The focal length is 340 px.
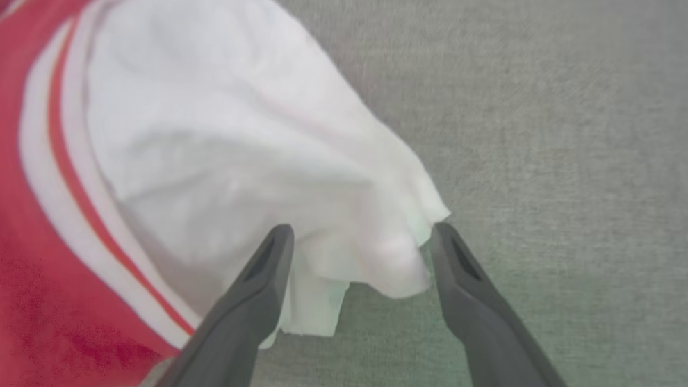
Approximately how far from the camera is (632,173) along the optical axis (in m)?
0.135

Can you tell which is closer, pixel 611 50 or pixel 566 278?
pixel 566 278

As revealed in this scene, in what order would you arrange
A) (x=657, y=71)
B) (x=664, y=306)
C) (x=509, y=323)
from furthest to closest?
(x=657, y=71) → (x=664, y=306) → (x=509, y=323)

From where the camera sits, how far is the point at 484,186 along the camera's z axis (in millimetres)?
139

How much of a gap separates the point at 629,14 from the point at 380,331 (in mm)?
188

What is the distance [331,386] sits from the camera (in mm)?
133

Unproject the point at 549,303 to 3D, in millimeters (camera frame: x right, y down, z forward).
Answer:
(77, 41, 128)

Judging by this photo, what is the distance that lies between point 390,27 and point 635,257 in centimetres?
14.2

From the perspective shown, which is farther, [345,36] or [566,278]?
[345,36]

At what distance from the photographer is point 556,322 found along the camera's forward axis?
12.6cm

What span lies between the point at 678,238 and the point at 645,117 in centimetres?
5.2

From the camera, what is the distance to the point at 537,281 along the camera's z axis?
13.0 cm

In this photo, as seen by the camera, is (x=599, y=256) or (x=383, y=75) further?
(x=383, y=75)

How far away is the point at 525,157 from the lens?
0.140 m

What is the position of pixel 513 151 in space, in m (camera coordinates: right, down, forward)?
(0.071, -0.017, 0.141)

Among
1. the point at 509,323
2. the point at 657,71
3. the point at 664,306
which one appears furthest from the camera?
the point at 657,71

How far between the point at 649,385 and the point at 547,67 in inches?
5.15

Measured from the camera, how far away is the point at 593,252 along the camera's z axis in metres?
0.130

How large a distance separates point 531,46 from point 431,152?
0.072 meters

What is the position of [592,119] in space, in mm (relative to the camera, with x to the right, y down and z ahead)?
(106, -31, 141)

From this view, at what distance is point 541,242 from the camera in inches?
5.20

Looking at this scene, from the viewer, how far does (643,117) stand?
140mm

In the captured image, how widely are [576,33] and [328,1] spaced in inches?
4.76
